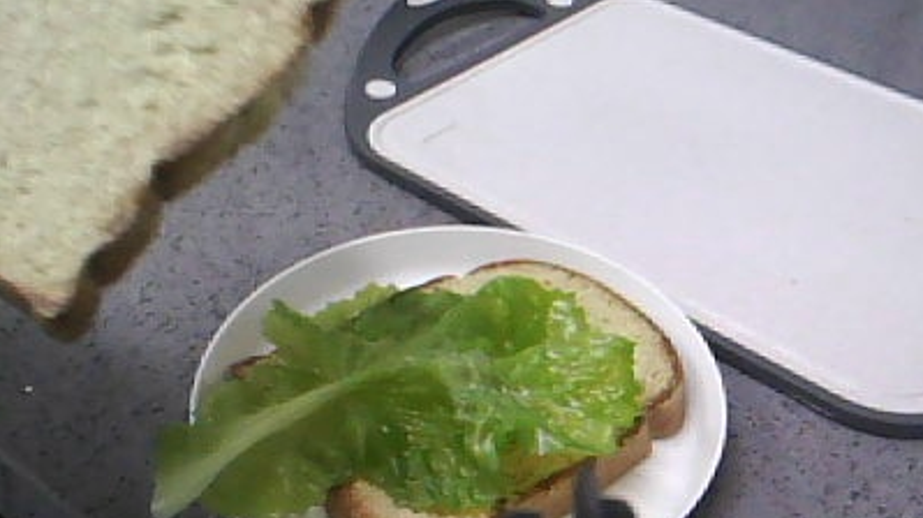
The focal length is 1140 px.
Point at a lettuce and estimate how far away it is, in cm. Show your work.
Pixel: (438, 396)
Opposite edges: (196, 417), (637, 381)
Size in the image = sqrt((637 - 196)^2 + (417 - 381)^2) = 442 px
Actual size ≈ 14.2 cm
Distance from the camera = focal length * actual size / size in the image = 1140 * 14.2 / 442 = 36.6 cm
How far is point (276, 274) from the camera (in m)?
0.471
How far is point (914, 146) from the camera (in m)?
0.577
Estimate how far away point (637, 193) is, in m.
0.528
